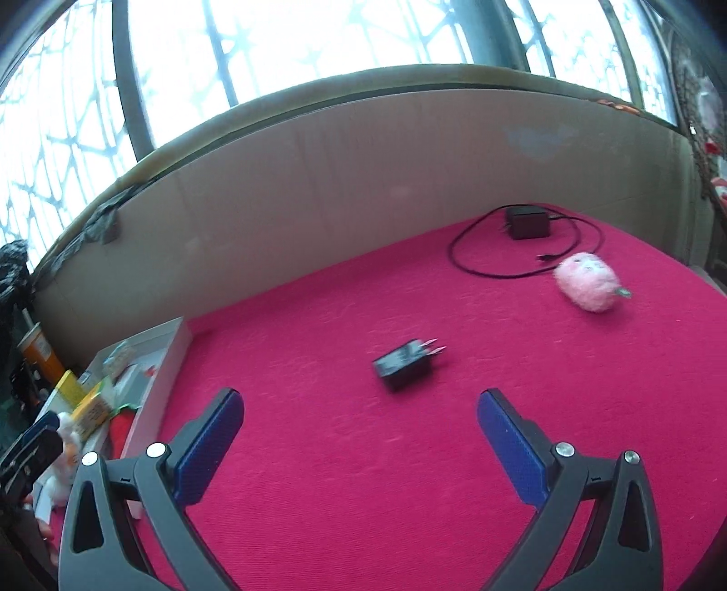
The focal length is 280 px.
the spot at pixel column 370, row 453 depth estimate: 0.182 metres
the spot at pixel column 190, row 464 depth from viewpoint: 0.061 metres
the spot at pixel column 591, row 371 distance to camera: 0.167 metres
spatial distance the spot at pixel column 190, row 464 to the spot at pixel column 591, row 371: 0.261 metres
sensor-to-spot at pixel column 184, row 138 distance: 0.327 metres
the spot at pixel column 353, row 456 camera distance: 0.183 metres
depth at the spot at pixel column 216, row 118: 0.326 metres
